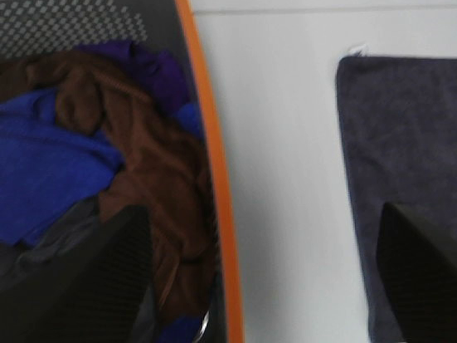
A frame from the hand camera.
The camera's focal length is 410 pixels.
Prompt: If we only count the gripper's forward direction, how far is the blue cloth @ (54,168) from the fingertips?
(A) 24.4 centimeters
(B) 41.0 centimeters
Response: (A) 24.4 centimeters

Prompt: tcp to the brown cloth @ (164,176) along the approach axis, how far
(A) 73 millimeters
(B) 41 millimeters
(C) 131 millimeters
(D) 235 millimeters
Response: (D) 235 millimeters

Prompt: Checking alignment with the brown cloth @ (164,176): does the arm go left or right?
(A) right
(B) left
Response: (B) left

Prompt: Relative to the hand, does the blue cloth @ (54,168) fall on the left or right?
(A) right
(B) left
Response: (B) left

